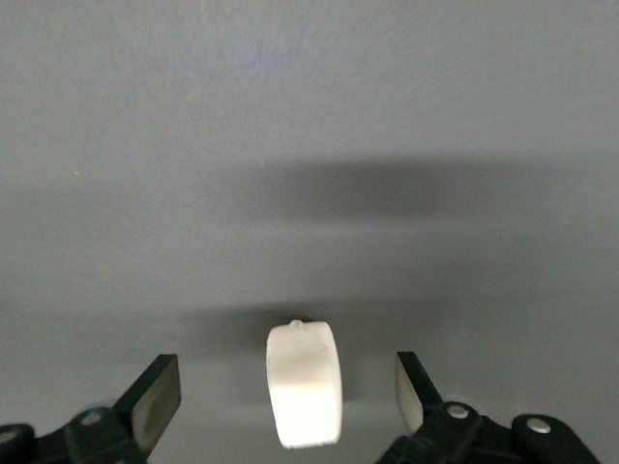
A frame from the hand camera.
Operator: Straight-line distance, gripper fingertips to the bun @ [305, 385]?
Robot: About 1.7cm.
